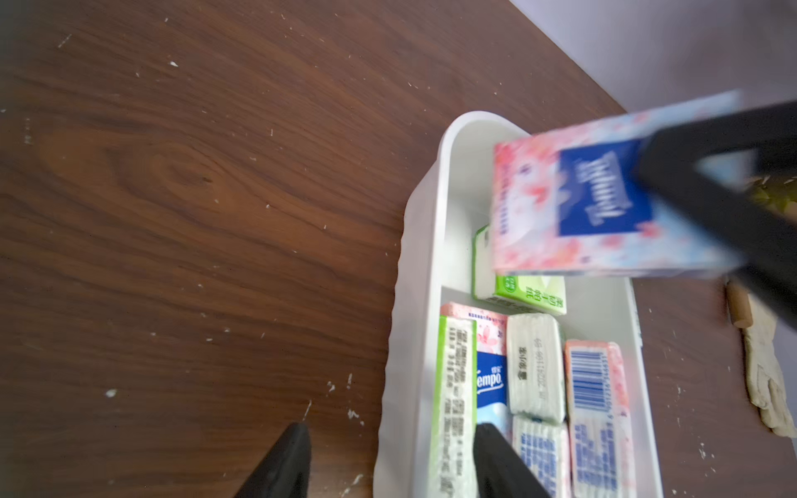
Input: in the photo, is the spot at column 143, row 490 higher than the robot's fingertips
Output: no
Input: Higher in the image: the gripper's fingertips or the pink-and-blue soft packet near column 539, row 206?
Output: the pink-and-blue soft packet near column 539, row 206
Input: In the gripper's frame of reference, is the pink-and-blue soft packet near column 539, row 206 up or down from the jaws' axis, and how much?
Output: up: 6 centimeters
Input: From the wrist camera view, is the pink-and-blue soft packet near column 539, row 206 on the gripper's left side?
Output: no
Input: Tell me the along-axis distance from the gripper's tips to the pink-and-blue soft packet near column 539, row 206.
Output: 4 centimeters
